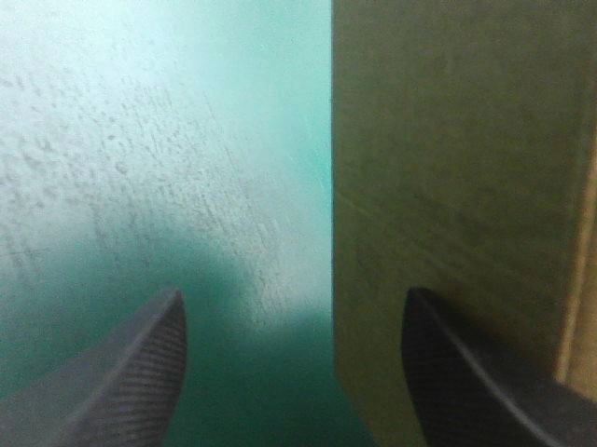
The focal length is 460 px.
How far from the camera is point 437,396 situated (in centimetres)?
9.6

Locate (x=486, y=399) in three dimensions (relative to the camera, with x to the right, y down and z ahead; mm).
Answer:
(31, 32, 75)

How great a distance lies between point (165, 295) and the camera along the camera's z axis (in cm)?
10.9

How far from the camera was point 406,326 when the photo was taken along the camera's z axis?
0.379 ft

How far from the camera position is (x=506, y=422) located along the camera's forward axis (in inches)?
2.67

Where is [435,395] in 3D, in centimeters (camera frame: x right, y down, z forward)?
(3.0, 4.1, 9.8)

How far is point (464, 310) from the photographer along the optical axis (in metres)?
0.110

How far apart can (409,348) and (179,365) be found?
5.6 cm

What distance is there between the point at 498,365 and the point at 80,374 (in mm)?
71

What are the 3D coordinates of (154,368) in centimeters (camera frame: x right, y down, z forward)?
(-2.9, 3.4, 9.5)

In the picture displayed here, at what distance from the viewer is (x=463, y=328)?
0.310 ft

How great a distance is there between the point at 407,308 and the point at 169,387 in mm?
59

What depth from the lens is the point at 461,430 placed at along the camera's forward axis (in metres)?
0.085

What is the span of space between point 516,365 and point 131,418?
0.226ft

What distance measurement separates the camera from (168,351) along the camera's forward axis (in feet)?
0.338

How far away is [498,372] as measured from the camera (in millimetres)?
79
